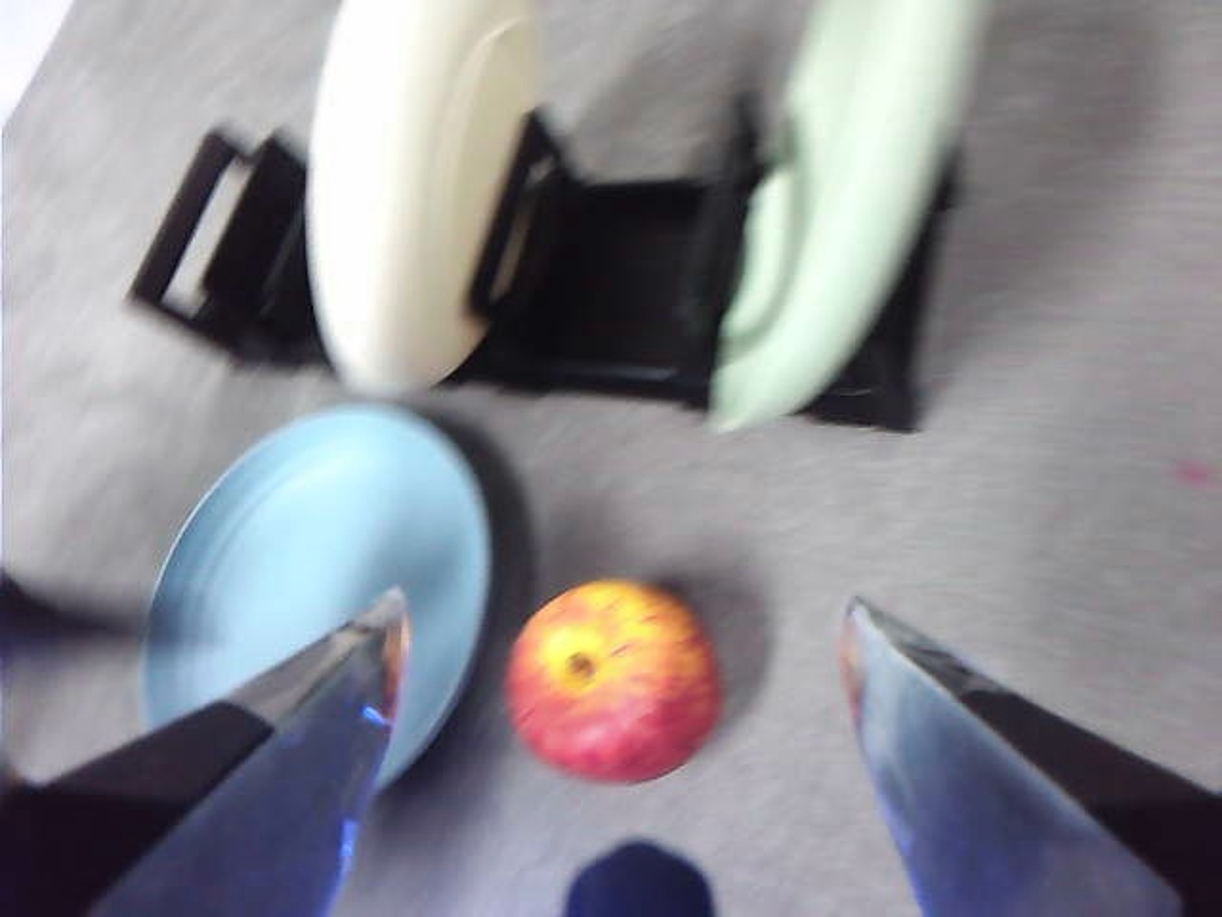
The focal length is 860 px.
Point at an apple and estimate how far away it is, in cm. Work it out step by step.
Position in the image: (615, 681)
Edge pixels: (505, 681), (718, 681)
Span in the image = 718 - 505 = 213 px
Real span ≈ 7.5 cm
Distance = focal length × real span / span in the image = 860 × 7.5 / 213 = 30.3 cm
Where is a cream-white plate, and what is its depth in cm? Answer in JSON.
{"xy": [411, 182], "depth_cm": 28.5}
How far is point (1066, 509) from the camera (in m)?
0.308
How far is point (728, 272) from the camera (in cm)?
36.2
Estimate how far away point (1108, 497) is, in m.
0.304
